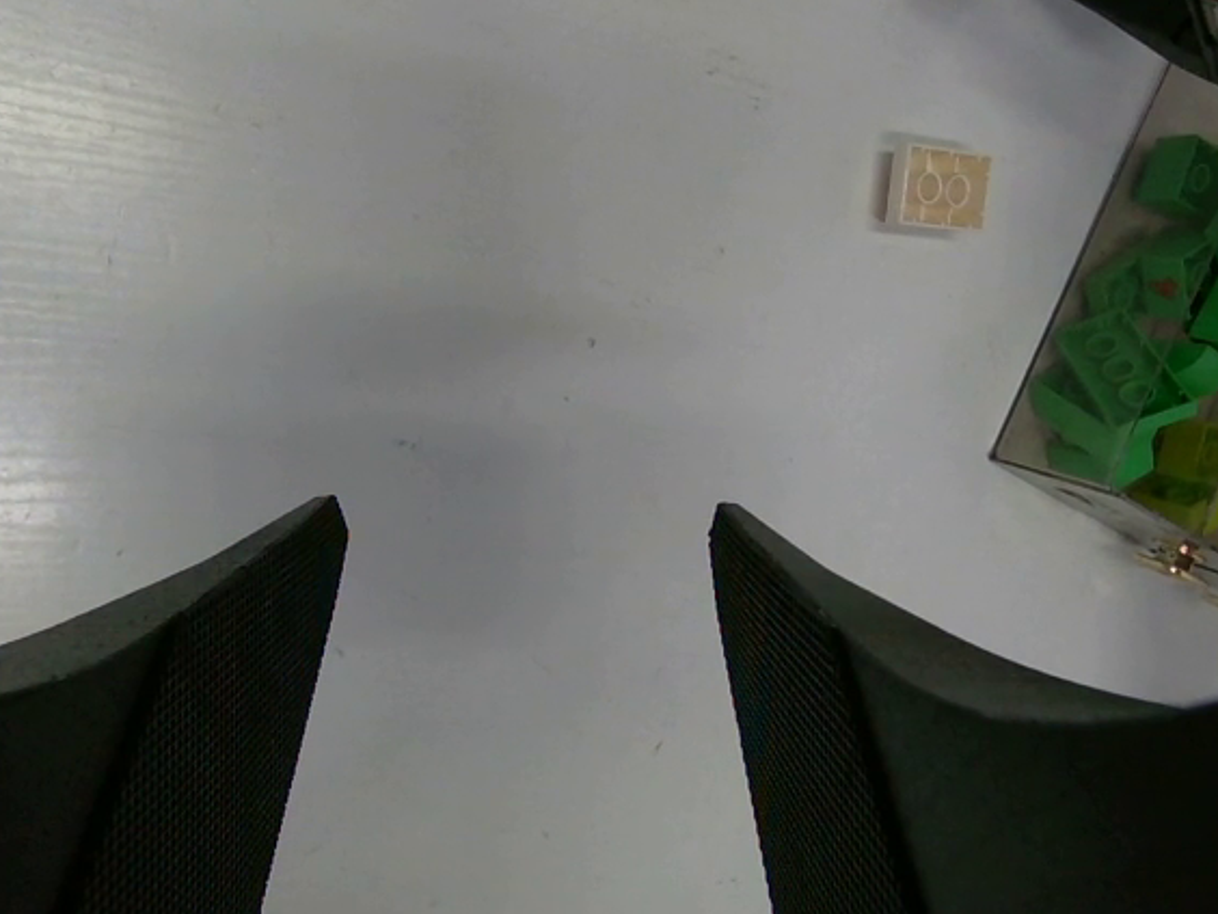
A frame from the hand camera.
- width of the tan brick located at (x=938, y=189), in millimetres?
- Roughly 32 mm.
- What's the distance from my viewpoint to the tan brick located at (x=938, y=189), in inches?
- Roughly 13.3 in.
